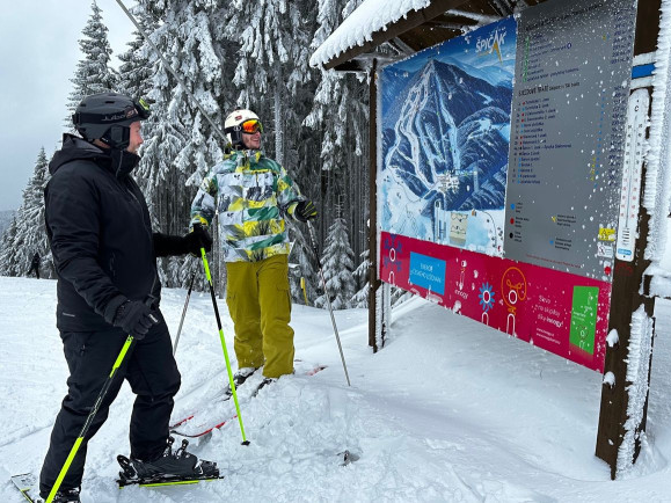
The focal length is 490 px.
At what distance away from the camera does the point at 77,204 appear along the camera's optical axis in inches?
102

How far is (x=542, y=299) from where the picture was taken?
11.6ft

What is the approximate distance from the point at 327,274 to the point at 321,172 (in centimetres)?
399

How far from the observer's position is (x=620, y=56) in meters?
2.80

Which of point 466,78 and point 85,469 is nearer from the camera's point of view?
point 85,469

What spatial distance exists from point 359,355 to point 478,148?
9.29ft

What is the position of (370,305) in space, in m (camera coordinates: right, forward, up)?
(0.43, 5.98, -0.66)

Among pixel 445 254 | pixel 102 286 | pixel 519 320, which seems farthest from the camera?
pixel 445 254

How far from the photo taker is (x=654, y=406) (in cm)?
328

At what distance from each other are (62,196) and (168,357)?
1193 mm

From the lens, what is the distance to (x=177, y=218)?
17.5 m

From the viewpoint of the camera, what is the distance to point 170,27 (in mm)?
13814

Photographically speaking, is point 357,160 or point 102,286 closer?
point 102,286

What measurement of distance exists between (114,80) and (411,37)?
21.7 m

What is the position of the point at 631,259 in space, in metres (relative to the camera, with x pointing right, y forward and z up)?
(1.73, 2.77, -0.04)

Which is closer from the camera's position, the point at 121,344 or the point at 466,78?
the point at 121,344

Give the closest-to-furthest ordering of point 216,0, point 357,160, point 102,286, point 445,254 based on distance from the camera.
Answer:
point 102,286 → point 445,254 → point 216,0 → point 357,160

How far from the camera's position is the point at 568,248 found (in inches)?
127

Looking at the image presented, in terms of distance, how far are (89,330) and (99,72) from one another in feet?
76.7

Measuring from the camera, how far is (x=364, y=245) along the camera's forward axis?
57.2ft

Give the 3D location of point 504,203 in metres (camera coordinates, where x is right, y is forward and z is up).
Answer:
(1.36, 3.85, 0.39)

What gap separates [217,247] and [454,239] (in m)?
7.96

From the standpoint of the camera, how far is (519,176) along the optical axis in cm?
366
